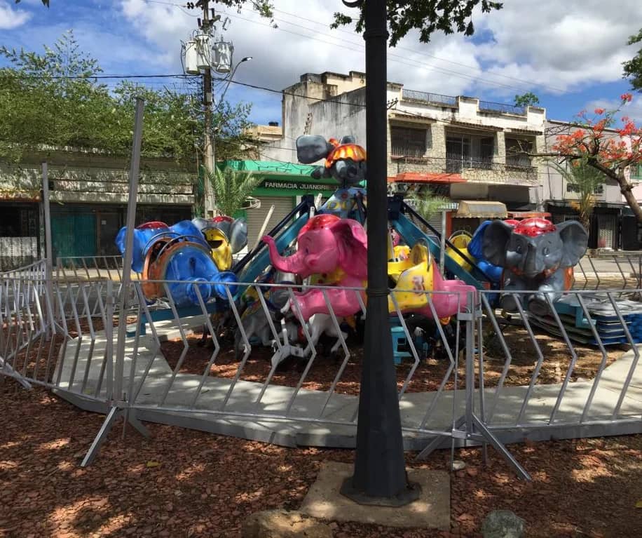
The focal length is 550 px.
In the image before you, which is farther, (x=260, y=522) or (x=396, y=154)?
(x=396, y=154)

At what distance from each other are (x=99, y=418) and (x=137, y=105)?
104 inches

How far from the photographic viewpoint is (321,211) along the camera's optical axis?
7.11m

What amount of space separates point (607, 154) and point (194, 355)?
13.8 m

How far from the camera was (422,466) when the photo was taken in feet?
12.3

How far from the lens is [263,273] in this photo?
768 cm

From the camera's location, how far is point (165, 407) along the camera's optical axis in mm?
4211

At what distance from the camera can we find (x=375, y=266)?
3105 mm

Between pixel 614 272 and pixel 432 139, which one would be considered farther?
pixel 432 139

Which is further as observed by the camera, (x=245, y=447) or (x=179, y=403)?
(x=179, y=403)

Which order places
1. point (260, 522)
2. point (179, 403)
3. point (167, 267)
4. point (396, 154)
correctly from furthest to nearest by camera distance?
point (396, 154) → point (167, 267) → point (179, 403) → point (260, 522)

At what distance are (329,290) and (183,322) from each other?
4064mm

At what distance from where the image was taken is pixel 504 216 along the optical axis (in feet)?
98.2

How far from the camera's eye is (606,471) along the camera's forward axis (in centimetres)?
370

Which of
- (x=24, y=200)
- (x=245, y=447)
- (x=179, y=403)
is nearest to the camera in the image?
(x=245, y=447)

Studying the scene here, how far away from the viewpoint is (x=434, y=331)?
6758 millimetres

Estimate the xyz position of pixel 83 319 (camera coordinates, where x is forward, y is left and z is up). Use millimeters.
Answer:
(9539, 4127, -875)

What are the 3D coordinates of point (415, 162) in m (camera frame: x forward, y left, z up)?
(27.59, -4.76, 5.35)

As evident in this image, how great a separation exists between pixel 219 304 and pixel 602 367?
14.0ft

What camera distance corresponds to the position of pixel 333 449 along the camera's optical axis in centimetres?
402

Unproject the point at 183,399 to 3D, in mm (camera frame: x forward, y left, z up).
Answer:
(4984, 1248, -1181)

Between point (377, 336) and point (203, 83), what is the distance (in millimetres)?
16276

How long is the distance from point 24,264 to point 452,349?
53.9ft
